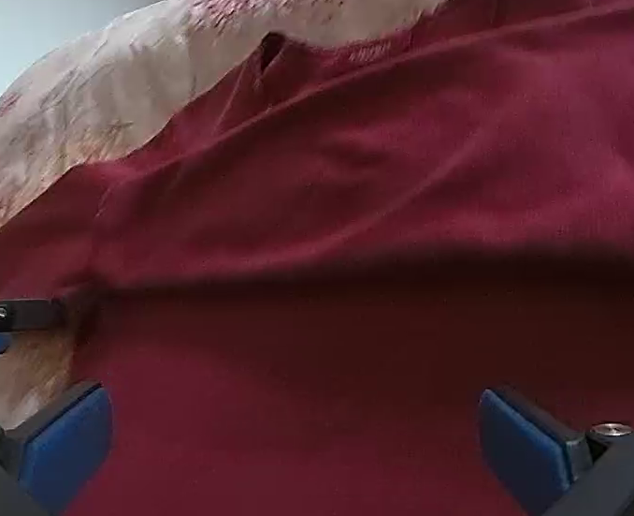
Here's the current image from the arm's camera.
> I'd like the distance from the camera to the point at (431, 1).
40.3 cm
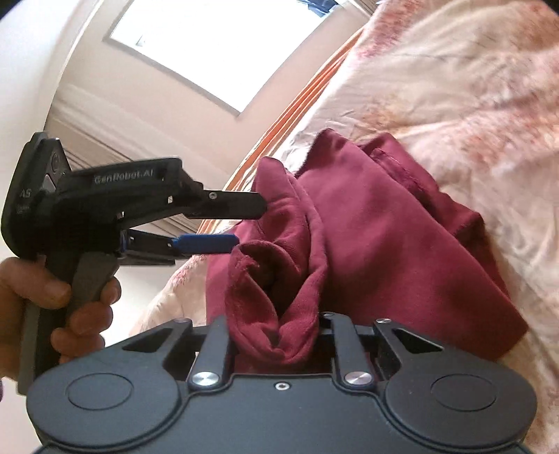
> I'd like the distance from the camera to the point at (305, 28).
182.1 cm
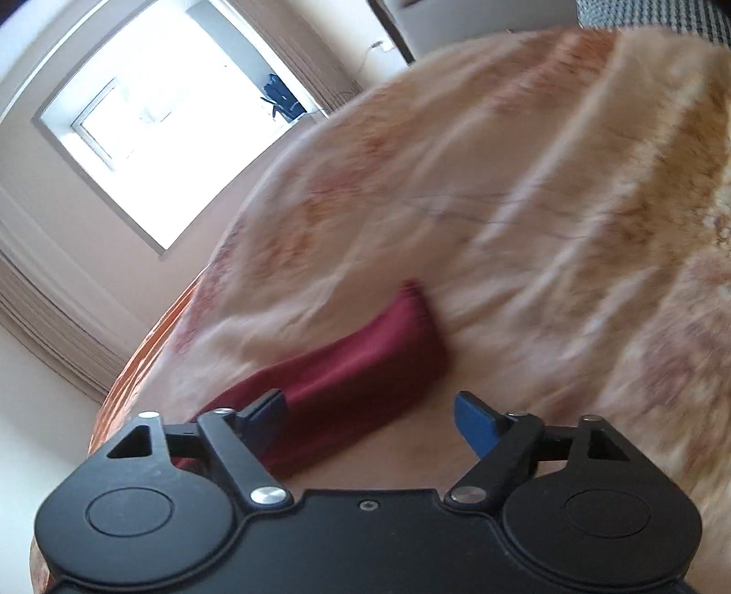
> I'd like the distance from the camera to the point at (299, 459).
19.9 cm
